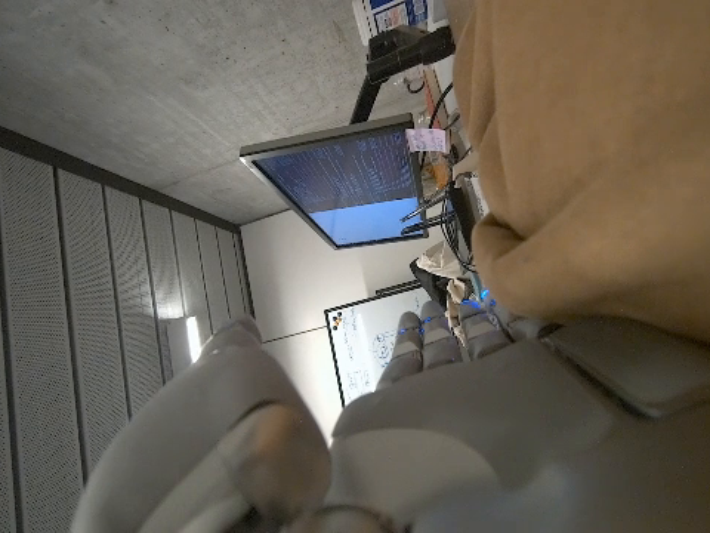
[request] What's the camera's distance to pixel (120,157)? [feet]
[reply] 5.4 feet.
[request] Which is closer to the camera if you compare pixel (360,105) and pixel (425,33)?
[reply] Pixel (425,33).
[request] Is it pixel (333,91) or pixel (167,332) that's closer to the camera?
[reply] Pixel (333,91).
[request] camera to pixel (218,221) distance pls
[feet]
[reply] 8.1 feet.
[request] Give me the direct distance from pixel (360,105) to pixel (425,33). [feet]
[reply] 0.9 feet.
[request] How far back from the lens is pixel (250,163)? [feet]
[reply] 2.4 feet.
